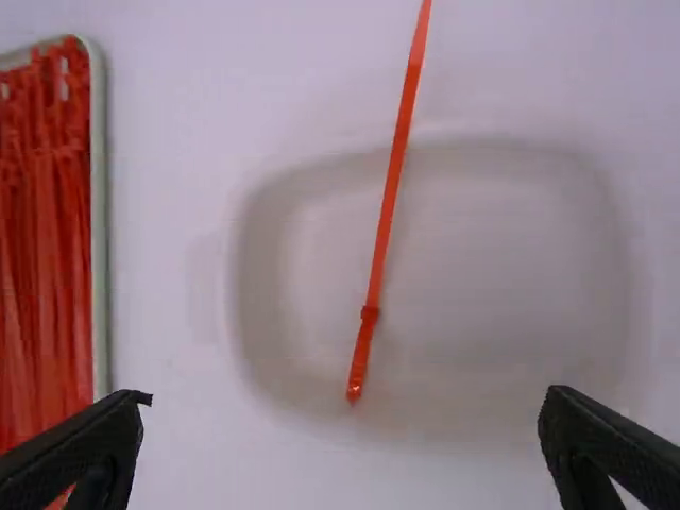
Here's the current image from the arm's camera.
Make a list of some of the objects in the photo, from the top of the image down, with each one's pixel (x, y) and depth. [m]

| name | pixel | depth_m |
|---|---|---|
| red zip tie | [370, 312] | 0.232 |
| white tray | [102, 381] | 0.287 |

